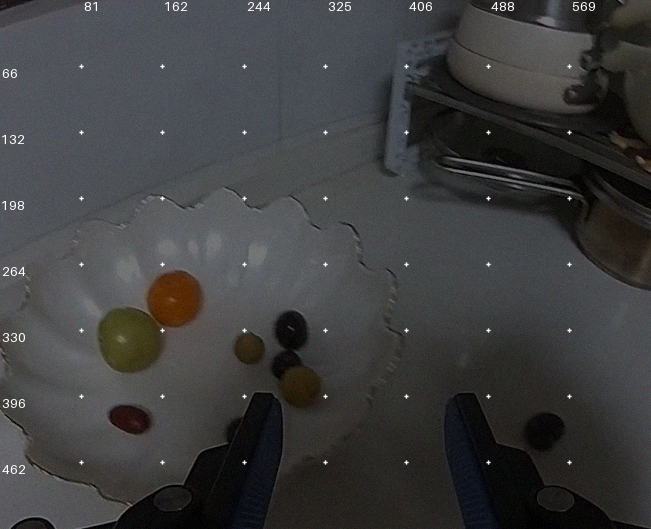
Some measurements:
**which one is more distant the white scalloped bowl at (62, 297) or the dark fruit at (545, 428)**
the white scalloped bowl

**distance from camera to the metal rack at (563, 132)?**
~0.417 metres

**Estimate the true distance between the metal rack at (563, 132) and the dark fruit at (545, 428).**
~0.275 metres

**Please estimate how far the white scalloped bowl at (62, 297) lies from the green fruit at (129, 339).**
~0.082 metres

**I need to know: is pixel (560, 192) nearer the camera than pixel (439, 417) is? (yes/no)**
no

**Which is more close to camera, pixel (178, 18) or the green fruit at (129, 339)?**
the green fruit at (129, 339)

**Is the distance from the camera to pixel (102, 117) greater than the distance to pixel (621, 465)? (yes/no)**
yes

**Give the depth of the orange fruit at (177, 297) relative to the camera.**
~0.373 metres

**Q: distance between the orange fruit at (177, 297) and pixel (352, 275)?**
~0.137 metres

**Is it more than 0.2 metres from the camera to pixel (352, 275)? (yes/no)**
yes

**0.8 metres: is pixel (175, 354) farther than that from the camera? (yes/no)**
no

